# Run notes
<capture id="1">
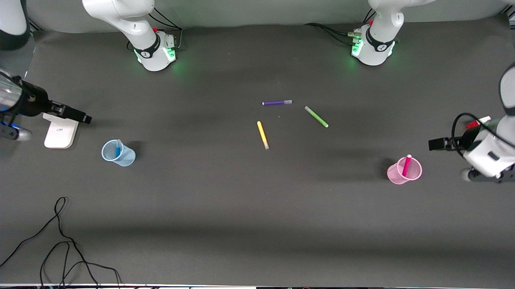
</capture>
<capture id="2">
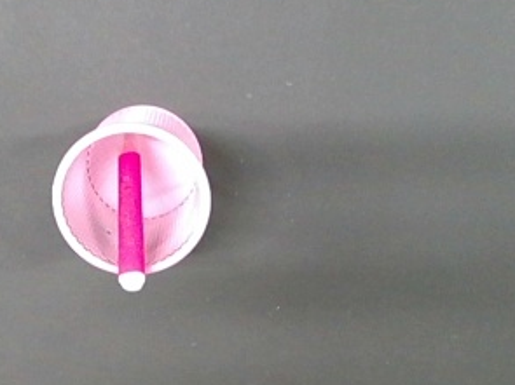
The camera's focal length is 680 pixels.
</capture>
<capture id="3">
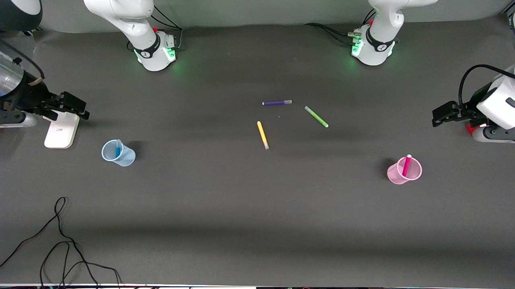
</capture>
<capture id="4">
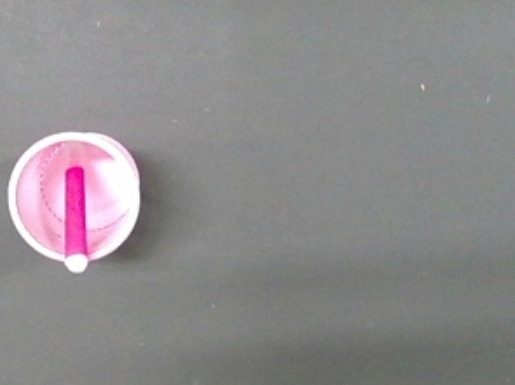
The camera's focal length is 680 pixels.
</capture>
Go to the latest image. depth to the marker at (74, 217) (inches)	17.8
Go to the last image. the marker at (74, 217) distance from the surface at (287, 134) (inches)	7.8
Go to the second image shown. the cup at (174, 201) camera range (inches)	18.8
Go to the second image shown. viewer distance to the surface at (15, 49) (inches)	17.6
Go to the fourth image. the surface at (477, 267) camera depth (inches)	23.8
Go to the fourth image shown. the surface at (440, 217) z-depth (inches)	23.4
